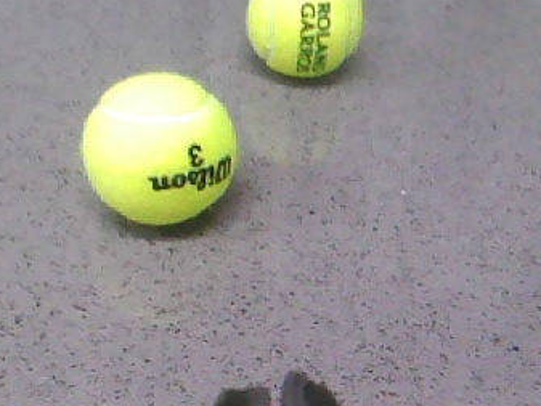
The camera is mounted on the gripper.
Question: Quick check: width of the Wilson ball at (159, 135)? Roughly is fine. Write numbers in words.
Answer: sixty-seven millimetres

